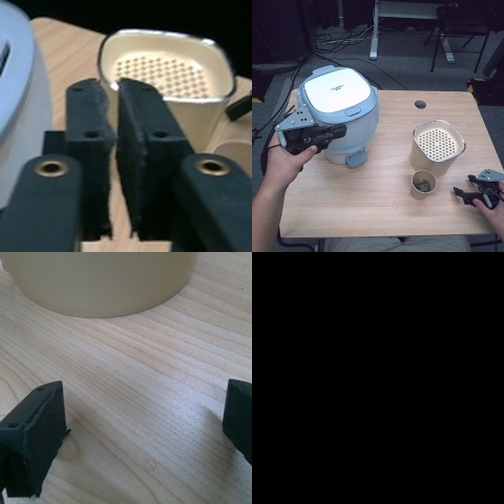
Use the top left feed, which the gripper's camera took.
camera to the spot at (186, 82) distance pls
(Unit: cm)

41 centimetres

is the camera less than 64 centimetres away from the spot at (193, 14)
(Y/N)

N

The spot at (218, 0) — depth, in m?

0.92 metres

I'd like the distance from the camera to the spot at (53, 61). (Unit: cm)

62 centimetres

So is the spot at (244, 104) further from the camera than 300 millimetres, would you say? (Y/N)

Y

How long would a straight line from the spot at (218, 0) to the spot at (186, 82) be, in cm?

60 centimetres

